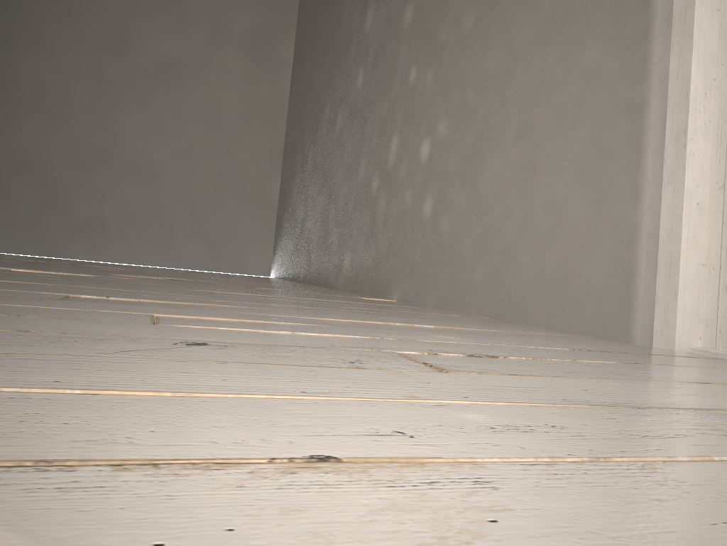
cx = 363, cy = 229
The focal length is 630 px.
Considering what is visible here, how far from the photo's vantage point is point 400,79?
9.78 feet

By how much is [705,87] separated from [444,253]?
1118mm

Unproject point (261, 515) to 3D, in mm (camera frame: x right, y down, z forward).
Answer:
(-41, 114, 251)

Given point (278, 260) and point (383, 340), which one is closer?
point (383, 340)

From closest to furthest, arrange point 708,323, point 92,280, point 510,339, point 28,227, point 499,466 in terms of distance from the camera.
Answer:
point 499,466 → point 510,339 → point 708,323 → point 92,280 → point 28,227

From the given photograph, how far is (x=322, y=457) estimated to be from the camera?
335 mm

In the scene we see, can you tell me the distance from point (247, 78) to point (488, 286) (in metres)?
4.13

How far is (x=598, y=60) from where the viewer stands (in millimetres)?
1611

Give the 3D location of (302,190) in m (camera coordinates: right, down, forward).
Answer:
(-0.45, -0.29, 4.70)

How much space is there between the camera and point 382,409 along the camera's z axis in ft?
1.55

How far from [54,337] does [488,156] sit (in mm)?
1644

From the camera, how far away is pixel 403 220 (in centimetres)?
274

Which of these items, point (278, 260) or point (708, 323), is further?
point (278, 260)

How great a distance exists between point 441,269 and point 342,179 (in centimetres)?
151

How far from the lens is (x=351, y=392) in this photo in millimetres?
525

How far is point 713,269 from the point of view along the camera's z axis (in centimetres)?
134

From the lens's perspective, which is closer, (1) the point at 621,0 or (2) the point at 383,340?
(2) the point at 383,340

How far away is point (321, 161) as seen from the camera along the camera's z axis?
424 cm

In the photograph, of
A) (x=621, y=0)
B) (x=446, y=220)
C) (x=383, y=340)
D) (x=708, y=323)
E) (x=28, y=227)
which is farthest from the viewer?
(x=28, y=227)

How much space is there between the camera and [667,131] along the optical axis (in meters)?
1.42

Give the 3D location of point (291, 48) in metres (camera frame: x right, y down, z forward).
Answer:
(-0.65, -1.65, 5.71)

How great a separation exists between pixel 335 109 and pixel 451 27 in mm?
1651

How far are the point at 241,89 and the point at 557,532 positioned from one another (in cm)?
558
